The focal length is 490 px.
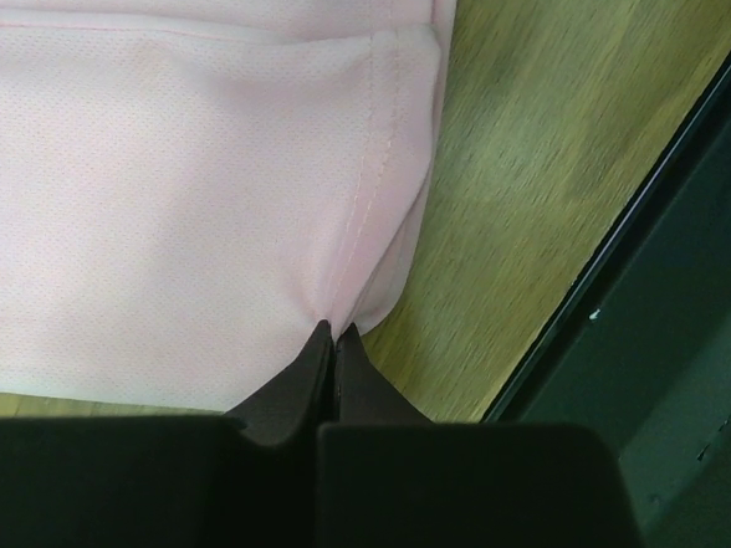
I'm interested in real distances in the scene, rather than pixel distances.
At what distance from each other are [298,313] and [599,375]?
0.337ft

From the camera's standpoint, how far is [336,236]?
148mm

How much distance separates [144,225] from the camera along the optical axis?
148 mm

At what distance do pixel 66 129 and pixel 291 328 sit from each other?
0.090 metres

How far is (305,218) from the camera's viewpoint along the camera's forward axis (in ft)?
0.489

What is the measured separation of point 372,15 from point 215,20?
0.148 feet

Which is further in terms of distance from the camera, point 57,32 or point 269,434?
point 57,32

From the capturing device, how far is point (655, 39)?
144 millimetres

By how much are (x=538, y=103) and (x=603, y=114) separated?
2.0cm

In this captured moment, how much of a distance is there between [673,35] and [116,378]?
0.205 metres

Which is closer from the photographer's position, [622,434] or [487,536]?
[487,536]

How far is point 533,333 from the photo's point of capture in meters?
0.161

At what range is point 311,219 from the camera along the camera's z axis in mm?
149

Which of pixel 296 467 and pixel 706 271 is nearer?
pixel 296 467

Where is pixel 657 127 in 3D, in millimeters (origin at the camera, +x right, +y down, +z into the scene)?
(89, -45, 149)

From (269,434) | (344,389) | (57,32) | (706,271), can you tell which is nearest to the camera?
(269,434)

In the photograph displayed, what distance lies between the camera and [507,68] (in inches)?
5.69

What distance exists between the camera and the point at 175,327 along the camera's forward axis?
0.156 meters

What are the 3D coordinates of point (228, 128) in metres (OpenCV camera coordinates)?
(-0.041, -0.043, 0.143)

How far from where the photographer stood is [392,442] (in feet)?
0.108

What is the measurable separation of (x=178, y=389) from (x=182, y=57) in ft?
0.342

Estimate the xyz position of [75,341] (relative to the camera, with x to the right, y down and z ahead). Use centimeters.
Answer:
(-9.5, 2.2, 15.6)

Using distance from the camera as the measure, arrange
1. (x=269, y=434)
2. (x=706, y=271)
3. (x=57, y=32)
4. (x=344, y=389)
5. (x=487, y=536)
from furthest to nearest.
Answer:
(x=706, y=271), (x=57, y=32), (x=344, y=389), (x=269, y=434), (x=487, y=536)
